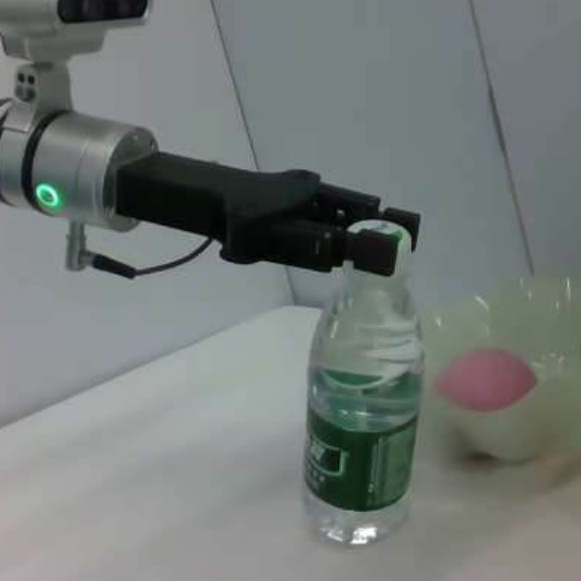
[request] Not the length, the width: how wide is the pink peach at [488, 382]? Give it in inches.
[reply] about 2.3 inches
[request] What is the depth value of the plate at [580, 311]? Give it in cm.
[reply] about 65.0 centimeters
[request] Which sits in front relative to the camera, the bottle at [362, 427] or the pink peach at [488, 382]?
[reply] the bottle
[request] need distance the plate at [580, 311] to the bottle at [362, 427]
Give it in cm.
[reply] about 25.8 centimeters
